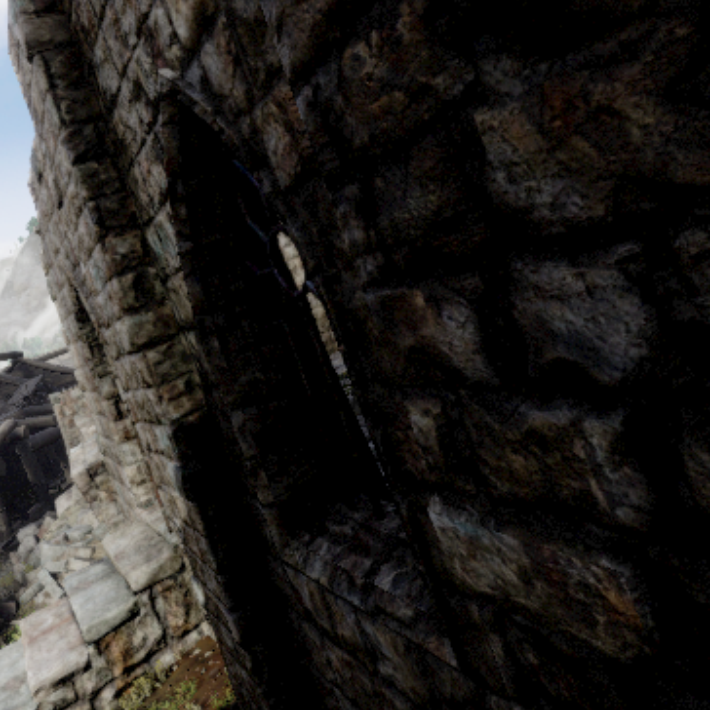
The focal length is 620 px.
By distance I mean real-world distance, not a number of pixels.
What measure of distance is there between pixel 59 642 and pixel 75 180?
6.68 metres

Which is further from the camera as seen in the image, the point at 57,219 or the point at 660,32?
the point at 57,219

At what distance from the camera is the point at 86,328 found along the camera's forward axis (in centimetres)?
1009

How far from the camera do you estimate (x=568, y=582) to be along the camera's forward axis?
64.3 inches

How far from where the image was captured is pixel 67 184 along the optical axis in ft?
17.8

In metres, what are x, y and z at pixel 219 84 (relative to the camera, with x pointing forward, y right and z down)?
(3.02, -0.70, -1.39)

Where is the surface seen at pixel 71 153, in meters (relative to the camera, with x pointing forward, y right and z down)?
(4.93, -2.40, -1.70)

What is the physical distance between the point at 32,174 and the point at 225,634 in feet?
24.5

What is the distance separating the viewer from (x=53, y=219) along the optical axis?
901cm

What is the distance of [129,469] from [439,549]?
8896 mm

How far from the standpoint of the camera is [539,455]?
158 cm

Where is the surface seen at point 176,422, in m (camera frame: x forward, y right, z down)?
(5.28, -1.52, 0.55)

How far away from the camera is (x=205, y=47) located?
299cm

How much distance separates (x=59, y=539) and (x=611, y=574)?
15385 mm

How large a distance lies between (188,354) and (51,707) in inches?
223

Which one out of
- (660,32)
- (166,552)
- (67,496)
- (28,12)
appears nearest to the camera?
(660,32)

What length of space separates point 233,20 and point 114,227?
2.86m

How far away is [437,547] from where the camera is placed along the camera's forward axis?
291 centimetres

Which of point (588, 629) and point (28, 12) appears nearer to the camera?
point (588, 629)

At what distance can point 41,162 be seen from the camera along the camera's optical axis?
27.2ft

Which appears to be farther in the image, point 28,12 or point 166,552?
point 166,552

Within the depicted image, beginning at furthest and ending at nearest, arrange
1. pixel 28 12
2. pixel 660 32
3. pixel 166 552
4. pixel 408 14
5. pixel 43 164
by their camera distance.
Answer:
pixel 166 552, pixel 43 164, pixel 28 12, pixel 408 14, pixel 660 32

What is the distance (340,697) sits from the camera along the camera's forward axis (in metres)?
4.98
